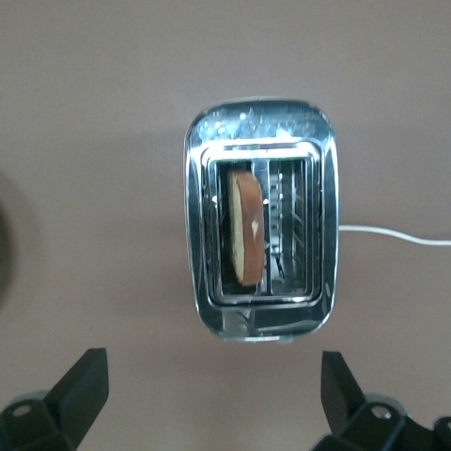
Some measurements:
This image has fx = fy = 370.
how far ahead of the gripper tips is the bread located at 246,241 along its axis
Roughly is fine. -> 6 inches in the pointing direction.
Does the hand's line of travel pass the toaster located at 264,315 at a distance of 1.9 inches or less? Write 1 for yes and 0 for no. -> 0
Right or left: which way to slide the gripper toward the bread located at 246,241? -> For the bread located at 246,241, it's right.
From the camera, how far is the toaster located at 264,315? Roughly is fine. -> Close to 15 inches.
From the wrist camera's point of view, how high or low is the bread located at 246,241 relative to the gripper's aim? Roughly is fine. -> 1 inch up.
